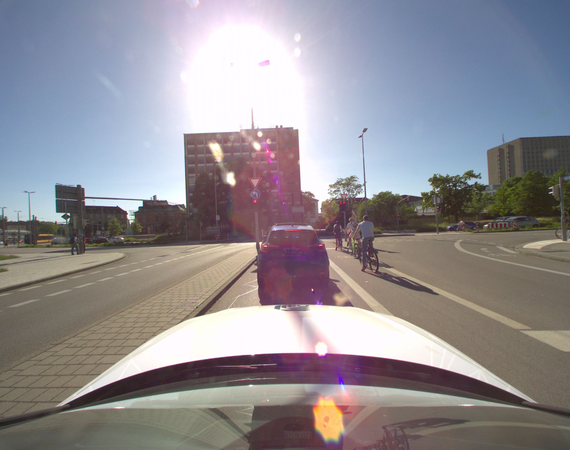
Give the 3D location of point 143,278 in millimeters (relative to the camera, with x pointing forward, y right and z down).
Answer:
(6868, -4690, 1737)

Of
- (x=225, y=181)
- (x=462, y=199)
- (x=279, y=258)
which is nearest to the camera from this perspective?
(x=279, y=258)

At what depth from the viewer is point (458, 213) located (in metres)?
44.8

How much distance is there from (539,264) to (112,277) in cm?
1467

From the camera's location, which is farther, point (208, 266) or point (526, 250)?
point (526, 250)

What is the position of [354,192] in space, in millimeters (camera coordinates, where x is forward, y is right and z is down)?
(74482, 22994, -10783)

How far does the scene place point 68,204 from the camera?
18894 mm

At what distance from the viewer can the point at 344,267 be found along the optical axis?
293 inches

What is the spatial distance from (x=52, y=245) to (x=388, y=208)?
234ft

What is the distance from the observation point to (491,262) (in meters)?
7.84

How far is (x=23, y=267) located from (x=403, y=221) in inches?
2211

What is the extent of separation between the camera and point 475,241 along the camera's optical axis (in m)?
13.9

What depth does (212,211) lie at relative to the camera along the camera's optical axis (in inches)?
1931

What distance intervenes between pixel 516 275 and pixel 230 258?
9.69 m

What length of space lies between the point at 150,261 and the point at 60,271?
3.24 meters

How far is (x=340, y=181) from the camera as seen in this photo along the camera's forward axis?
6583 centimetres

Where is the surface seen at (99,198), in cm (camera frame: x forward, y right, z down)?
(2081, -1847, -240)

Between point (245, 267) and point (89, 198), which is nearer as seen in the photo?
point (245, 267)

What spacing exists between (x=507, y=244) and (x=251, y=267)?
1432 centimetres

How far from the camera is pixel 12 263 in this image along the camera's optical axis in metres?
14.3

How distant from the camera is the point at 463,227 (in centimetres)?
2919

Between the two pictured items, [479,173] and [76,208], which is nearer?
[76,208]

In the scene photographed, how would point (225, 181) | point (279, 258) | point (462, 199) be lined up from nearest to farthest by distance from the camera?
point (279, 258), point (462, 199), point (225, 181)
